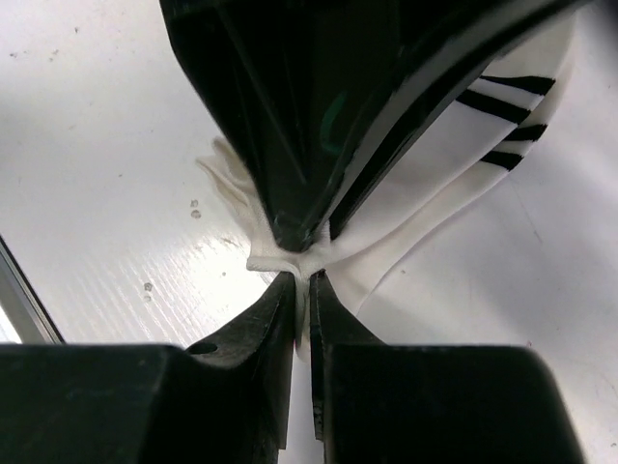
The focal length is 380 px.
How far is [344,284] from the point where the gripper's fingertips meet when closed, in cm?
1.8

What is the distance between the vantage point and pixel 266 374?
0.065 m

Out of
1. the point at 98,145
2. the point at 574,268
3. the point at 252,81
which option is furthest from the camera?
the point at 98,145

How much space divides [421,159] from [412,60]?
97mm

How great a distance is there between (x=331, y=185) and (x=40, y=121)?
0.566 feet

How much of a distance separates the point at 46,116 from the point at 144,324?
118mm

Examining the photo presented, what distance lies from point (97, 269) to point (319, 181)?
0.127 m

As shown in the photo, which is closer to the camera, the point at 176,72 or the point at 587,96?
the point at 587,96

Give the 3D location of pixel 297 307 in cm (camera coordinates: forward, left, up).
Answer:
(12.8, 0.6, -2.6)

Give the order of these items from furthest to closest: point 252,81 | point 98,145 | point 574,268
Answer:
point 98,145
point 574,268
point 252,81

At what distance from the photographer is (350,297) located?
0.511 ft

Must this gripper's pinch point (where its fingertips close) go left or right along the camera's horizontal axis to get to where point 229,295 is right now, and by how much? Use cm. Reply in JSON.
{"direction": "left", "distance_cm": 3.3}

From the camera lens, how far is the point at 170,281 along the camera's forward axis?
0.553 ft

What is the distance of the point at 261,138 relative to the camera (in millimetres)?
115

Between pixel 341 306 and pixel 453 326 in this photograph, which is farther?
pixel 453 326

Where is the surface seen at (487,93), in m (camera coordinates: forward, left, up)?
(0.157, -0.071, 0.057)

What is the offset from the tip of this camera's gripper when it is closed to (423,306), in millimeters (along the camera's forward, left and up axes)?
(5, -49, -13)

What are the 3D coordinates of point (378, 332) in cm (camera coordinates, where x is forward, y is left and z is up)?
(15.5, -2.5, -4.2)

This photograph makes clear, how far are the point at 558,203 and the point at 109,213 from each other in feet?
0.649

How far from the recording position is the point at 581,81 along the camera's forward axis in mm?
160

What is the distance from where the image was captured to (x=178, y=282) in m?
0.168

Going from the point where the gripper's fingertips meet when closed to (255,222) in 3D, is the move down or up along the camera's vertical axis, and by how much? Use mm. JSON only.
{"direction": "up", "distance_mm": 21}

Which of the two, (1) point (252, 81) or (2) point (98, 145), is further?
(2) point (98, 145)

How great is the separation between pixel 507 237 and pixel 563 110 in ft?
0.197

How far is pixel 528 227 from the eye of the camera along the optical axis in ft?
0.505

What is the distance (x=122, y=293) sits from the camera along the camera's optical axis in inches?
6.71

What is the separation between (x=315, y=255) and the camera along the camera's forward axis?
0.144 m
